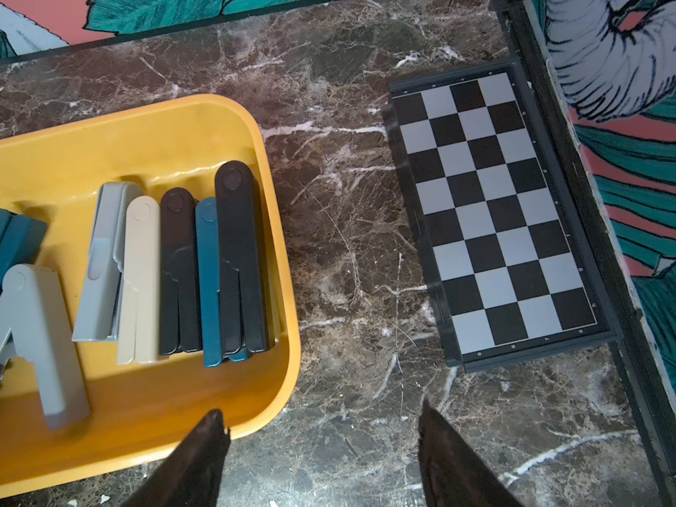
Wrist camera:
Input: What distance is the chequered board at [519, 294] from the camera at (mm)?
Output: Looks like 233 millimeters.
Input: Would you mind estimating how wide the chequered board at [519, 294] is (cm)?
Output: Something like 11.7 centimeters.
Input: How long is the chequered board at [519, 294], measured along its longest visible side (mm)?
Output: I'd guess 224 millimeters.
